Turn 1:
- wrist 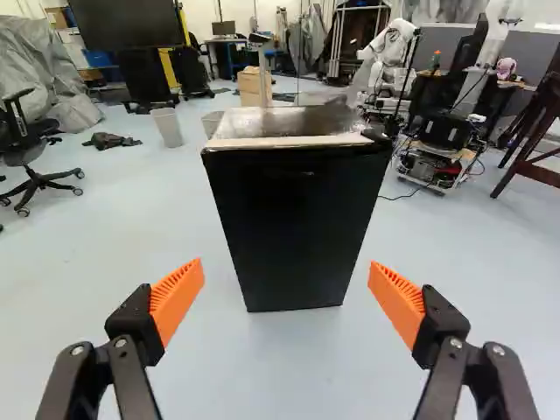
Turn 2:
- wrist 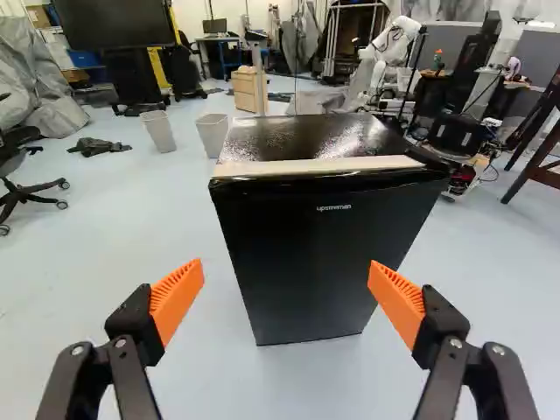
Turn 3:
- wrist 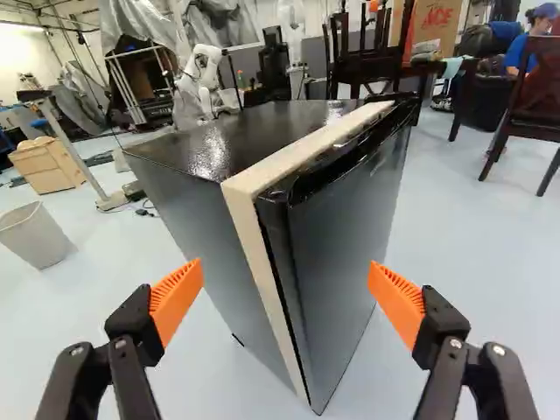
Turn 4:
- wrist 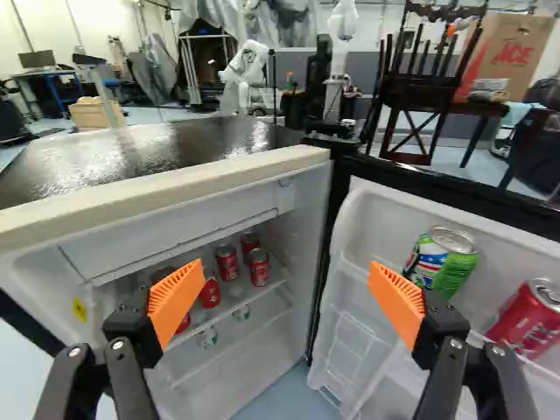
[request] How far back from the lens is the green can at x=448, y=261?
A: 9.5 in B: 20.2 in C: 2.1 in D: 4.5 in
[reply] A
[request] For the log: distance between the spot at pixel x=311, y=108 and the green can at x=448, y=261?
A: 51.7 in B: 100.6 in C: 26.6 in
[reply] B
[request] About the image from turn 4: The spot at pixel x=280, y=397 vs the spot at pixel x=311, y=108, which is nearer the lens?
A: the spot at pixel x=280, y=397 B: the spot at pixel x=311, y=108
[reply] A
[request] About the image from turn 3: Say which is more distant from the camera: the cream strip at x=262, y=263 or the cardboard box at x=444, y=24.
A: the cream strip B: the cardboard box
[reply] B
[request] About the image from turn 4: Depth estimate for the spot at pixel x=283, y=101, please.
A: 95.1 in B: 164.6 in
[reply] A
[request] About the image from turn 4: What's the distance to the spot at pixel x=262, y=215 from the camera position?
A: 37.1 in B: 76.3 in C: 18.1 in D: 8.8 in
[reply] C
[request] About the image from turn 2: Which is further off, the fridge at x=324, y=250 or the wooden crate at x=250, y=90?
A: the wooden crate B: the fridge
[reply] A
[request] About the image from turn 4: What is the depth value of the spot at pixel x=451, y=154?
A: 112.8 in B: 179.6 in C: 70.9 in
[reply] A
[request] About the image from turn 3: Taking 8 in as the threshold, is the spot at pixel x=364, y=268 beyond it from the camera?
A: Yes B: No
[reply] A
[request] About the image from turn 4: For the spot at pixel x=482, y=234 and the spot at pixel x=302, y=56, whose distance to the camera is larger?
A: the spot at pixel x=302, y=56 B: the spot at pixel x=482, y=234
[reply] A
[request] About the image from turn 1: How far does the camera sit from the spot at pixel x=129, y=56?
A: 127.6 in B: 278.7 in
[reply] A
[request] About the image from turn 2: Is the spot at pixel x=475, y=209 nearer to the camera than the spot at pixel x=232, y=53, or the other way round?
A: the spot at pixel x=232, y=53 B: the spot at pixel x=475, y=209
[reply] B
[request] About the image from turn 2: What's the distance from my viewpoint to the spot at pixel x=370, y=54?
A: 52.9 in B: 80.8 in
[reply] B
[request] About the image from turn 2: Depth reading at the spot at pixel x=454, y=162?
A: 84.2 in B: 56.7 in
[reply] B
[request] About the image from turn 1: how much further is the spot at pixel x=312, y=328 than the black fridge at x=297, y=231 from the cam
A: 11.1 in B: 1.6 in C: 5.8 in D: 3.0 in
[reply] A
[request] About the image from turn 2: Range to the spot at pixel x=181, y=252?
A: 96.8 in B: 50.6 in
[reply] B
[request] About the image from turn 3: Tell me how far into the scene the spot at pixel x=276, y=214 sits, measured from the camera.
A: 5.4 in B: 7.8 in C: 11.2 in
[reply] B
